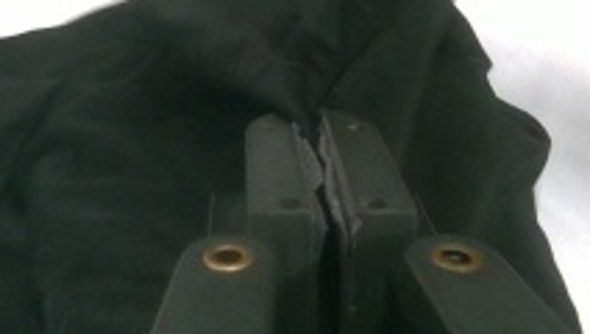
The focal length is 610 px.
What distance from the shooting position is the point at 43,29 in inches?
9.01

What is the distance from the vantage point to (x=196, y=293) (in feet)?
0.221

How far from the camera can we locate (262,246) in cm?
7.6

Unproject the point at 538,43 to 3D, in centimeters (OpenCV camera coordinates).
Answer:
(15.2, -7.8, 38.7)

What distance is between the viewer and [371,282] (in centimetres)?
8.3

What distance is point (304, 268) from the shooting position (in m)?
0.085

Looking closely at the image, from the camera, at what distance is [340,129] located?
115 millimetres

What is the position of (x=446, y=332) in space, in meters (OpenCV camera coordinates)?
(0.015, 0.016, 0.063)

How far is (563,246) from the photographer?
28.6 centimetres

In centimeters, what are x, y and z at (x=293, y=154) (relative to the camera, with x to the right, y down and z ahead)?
(0.0, -0.2, 10.3)

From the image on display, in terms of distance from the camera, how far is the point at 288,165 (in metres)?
0.096

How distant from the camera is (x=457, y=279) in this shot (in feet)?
0.231
